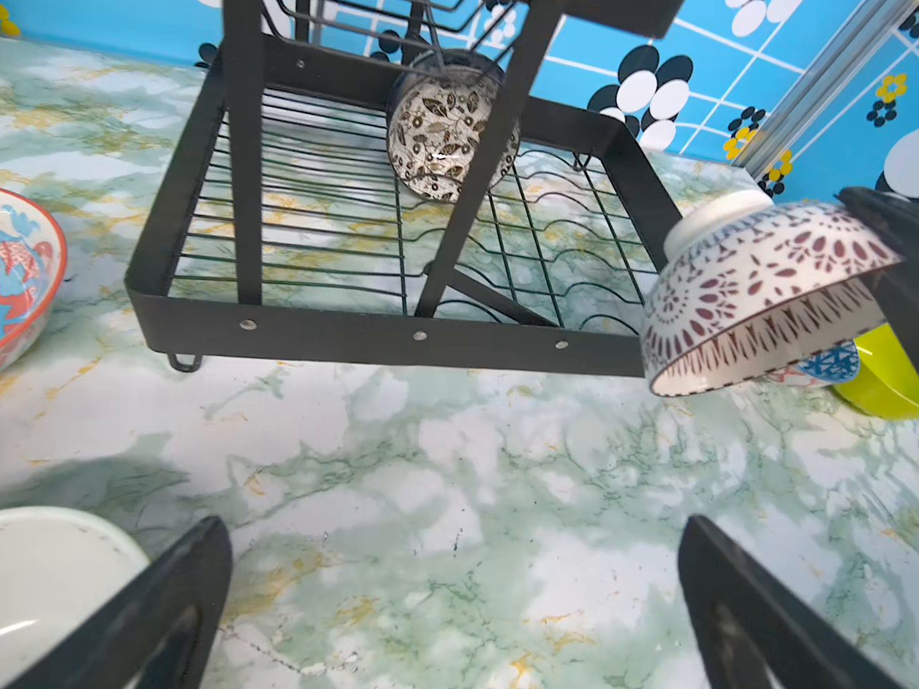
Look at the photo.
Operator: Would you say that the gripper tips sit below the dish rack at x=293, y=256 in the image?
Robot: yes
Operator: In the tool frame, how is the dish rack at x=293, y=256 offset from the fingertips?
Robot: 11.8 centimetres to the left, then 5.8 centimetres down, then 26.5 centimetres forward
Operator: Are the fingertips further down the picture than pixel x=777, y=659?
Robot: no
